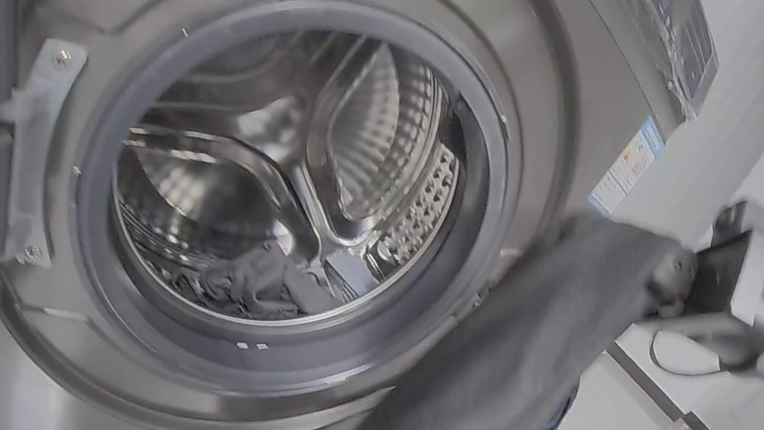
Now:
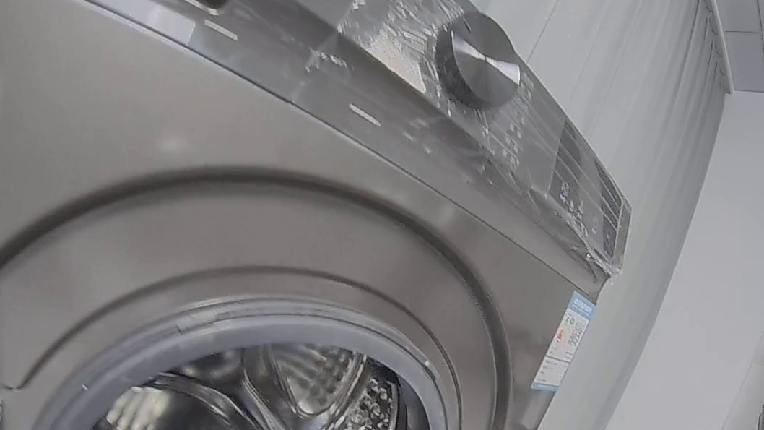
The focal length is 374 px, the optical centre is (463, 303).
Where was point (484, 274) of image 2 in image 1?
[576, 50]
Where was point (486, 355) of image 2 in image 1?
[556, 142]
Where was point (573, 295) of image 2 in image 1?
[647, 120]
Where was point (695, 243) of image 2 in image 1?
[760, 177]
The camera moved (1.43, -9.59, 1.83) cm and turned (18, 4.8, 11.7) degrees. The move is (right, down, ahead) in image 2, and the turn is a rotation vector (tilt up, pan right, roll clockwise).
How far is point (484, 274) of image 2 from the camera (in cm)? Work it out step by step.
Same point in image 1: (576, 50)
Lens distortion: too large to triangulate
Depth ≈ 28.0 cm
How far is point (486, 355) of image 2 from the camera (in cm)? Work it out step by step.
Same point in image 1: (556, 142)
Lens distortion: too large to triangulate
Depth ≈ 32.7 cm
